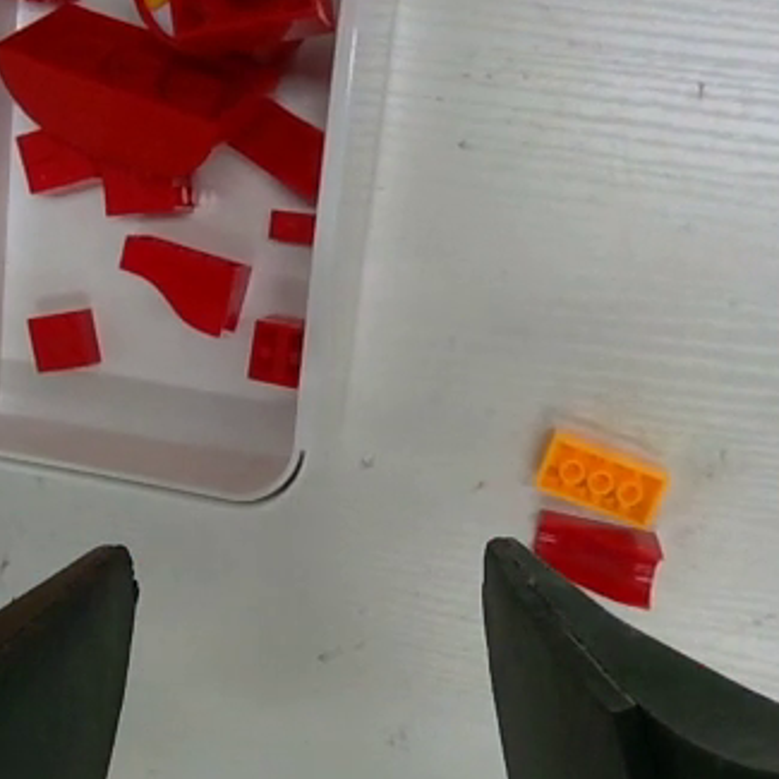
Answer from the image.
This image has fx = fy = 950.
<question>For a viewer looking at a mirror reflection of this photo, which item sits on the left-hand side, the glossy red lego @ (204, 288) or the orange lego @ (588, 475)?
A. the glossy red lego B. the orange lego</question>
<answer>B</answer>
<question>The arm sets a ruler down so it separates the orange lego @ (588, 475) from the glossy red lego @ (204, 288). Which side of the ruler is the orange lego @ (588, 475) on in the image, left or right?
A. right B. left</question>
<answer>A</answer>
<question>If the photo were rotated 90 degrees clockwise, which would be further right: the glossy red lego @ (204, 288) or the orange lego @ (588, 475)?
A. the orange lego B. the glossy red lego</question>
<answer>B</answer>
